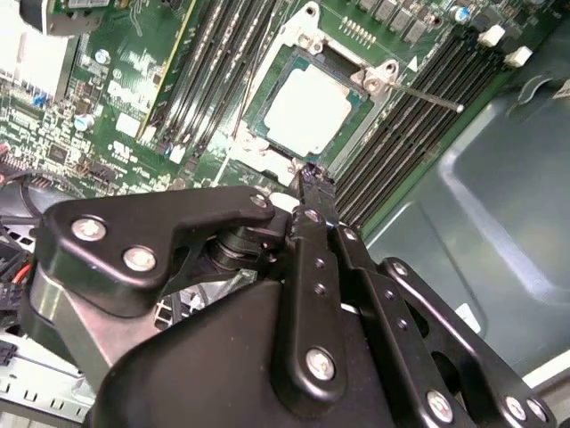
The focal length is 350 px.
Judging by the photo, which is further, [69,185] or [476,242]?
[69,185]

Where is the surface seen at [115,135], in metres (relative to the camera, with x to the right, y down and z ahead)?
(-0.112, -0.051, 0.232)

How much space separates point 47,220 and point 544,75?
0.758 feet

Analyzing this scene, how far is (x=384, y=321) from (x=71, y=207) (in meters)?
0.073

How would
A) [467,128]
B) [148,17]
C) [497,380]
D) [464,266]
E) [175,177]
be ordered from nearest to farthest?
[497,380], [464,266], [148,17], [467,128], [175,177]

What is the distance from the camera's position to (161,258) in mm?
72

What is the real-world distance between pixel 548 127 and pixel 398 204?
98mm

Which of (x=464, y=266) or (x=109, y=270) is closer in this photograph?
(x=109, y=270)

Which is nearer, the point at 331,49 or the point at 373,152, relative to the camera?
the point at 331,49

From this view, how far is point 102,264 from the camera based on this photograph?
63 mm

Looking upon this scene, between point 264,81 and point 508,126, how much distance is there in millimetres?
142

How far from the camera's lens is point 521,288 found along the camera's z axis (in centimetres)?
14.2

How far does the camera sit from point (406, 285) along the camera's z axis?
4.46 inches

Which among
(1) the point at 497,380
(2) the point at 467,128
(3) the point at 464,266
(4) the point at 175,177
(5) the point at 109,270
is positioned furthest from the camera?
(4) the point at 175,177

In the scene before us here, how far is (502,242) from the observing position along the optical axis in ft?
0.530

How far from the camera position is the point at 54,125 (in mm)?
230

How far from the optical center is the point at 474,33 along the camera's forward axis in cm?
18.1

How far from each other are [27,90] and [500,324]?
0.287 metres

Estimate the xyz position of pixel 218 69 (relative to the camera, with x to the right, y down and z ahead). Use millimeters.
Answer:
(-38, -84, 206)

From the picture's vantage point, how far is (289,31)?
19.5 centimetres

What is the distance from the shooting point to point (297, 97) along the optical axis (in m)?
0.208

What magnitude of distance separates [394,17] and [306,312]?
0.582ft

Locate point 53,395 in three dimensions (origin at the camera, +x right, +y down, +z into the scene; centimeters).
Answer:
(-16.6, 13.2, 25.2)
